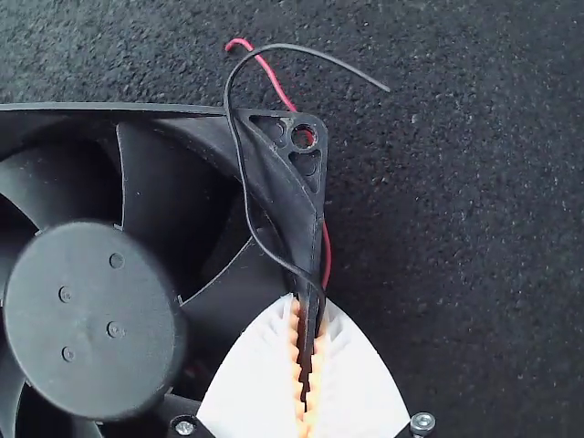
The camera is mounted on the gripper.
**Question:** distance from camera to the surface at <302, 19>? (Unit: centimeters)
**Answer:** I'd estimate 13.3 cm.

**Question:** Measure how far the surface at <208, 78> and the surface at <191, 74> are from each other. (Unit: centimeters)
**Answer:** It comes to 0.5 cm.

**Question:** depth of the surface at <481, 108>
(Unit: centimeters)
**Answer:** Roughly 13.4 cm from the viewpoint.

